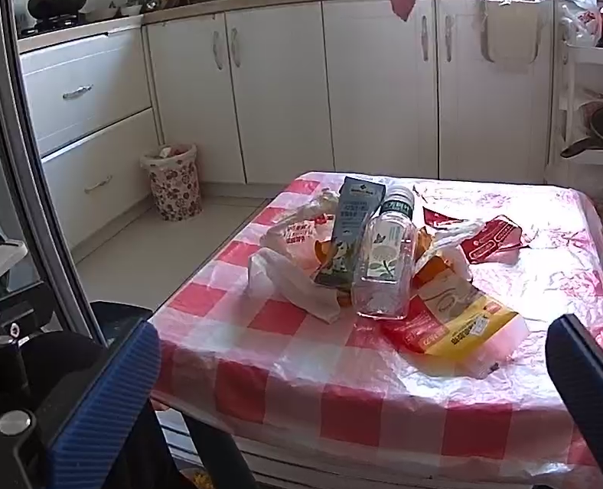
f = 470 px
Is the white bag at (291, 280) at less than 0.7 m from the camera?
Yep.
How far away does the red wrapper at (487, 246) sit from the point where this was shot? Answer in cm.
Along the camera's viewing axis, the red wrapper at (487, 246) is 56.7 cm out.
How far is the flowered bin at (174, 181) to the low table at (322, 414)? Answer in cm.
The flowered bin at (174, 181) and the low table at (322, 414) are 145.9 cm apart.
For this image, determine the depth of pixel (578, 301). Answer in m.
From the lens, pixel (578, 301) is about 0.457 m away.
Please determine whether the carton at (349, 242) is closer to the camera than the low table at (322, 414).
Nope.
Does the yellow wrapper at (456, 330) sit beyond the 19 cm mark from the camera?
Yep.
